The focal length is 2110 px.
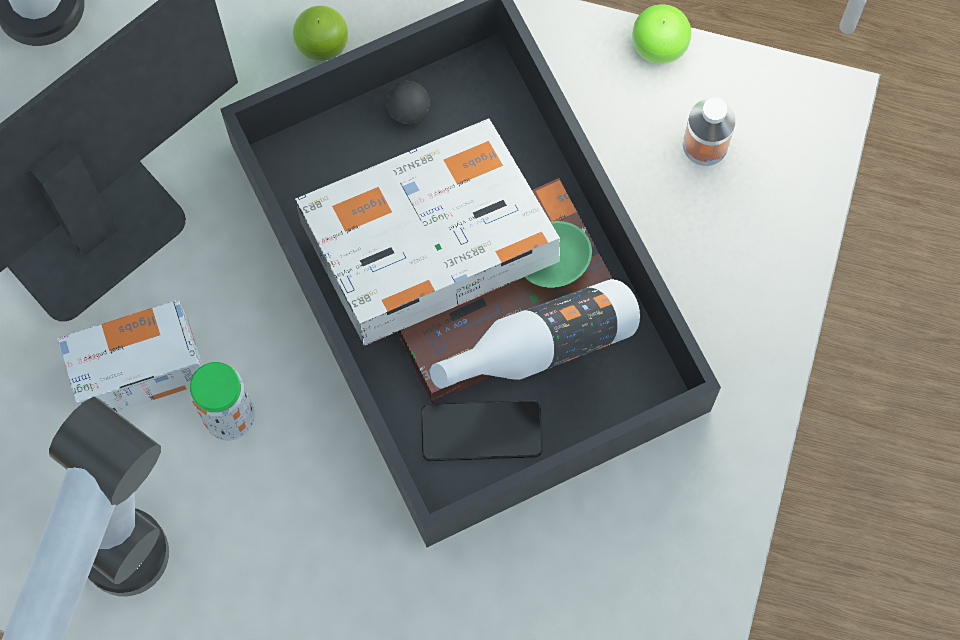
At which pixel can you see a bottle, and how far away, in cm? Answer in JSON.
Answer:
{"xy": [547, 335], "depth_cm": 250.3}

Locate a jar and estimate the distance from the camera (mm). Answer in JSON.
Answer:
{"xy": [221, 401], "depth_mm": 2528}

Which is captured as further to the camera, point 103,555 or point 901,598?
point 901,598

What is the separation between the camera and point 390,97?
275.1 cm

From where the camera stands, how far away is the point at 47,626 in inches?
88.24

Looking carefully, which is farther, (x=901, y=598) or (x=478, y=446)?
(x=901, y=598)

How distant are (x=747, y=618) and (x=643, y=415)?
0.290m

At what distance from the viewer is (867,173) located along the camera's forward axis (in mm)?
3596

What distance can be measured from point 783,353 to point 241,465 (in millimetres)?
705

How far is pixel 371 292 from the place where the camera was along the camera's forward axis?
258.1 centimetres

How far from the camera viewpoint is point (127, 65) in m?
2.454

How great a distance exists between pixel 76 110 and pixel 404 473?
1.893 ft

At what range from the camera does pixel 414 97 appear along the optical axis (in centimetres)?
274.2

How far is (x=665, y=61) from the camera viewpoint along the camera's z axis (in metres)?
2.779

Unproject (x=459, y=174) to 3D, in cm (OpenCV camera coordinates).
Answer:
(-2.6, -18.4, 266.2)

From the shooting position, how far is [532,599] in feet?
8.568

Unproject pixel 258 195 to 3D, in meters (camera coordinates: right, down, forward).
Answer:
(-0.285, -0.160, 2.712)

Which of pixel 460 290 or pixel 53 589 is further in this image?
pixel 460 290

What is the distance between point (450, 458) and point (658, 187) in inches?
17.94
